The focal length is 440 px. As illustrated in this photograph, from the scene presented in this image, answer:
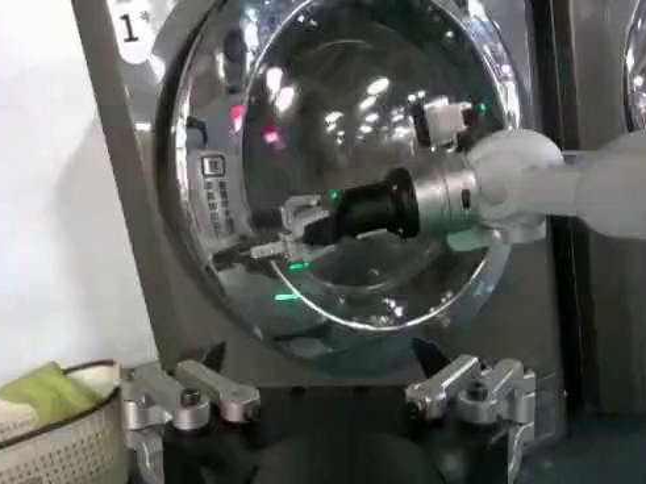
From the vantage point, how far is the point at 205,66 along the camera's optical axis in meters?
0.521

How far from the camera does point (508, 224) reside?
43.4 centimetres

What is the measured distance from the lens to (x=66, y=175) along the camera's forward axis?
1.174m

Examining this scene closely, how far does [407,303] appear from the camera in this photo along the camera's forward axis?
66.0cm

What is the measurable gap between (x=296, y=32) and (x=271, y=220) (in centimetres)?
24.4

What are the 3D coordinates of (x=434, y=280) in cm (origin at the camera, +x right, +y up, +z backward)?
(17.0, -6.0, -67.1)

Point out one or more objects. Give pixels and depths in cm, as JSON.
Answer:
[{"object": "door", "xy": [342, 120], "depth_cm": 61.0}]

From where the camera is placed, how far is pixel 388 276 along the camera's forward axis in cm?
67.0

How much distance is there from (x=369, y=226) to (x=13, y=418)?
0.925 m

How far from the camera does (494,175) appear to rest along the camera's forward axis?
0.418 m

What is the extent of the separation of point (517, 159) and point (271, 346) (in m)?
0.391

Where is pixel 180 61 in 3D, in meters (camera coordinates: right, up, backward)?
(-0.178, 0.225, -0.535)

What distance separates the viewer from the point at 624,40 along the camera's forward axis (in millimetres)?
719

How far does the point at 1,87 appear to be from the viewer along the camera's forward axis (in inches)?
43.52

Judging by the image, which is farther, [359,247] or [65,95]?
[65,95]

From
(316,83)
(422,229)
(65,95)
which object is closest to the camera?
(422,229)

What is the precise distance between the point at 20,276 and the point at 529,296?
125.1 centimetres

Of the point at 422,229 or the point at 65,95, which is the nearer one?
the point at 422,229
